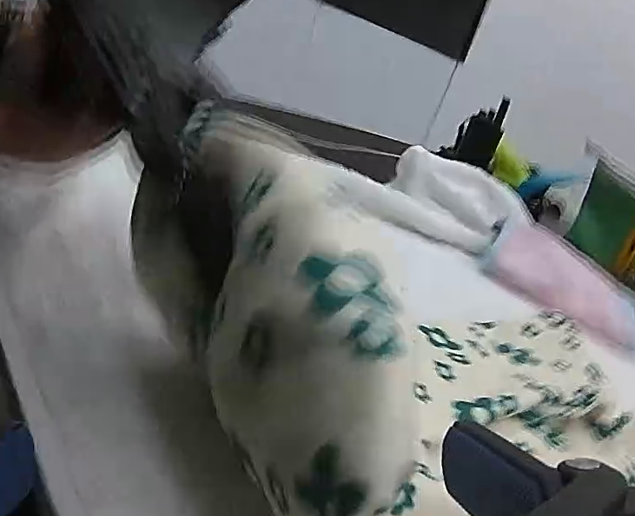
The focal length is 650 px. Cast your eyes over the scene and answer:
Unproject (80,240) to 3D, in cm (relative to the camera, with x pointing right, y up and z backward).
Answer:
(-13.7, 1.1, -35.8)

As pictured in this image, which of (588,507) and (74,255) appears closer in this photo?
(588,507)

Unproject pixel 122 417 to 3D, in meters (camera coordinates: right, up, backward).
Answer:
(-0.077, -0.064, -0.244)

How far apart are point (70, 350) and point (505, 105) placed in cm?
87.7

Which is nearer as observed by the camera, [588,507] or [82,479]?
[588,507]

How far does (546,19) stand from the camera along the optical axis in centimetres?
282.1

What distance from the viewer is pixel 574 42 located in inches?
110.10

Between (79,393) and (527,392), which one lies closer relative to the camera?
(79,393)

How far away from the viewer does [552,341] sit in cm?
44.4

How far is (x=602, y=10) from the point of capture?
268.1cm

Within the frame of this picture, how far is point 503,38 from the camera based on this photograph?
2.743 m

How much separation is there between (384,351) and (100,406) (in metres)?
0.129

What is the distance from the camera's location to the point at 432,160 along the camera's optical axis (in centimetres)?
70.9

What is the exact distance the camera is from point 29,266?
1.021 feet

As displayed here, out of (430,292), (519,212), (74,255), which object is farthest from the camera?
(519,212)

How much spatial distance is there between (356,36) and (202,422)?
228.8cm

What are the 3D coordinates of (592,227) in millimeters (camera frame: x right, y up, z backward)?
(391, 44, -865)

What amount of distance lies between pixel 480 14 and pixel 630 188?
6.713 ft

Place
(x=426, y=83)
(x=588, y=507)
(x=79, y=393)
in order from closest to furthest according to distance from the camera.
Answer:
(x=588, y=507) < (x=79, y=393) < (x=426, y=83)

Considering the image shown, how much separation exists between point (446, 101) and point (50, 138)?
2639mm

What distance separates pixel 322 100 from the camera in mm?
2425

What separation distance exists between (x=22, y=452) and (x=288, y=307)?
0.099m

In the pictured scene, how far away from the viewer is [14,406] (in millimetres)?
224
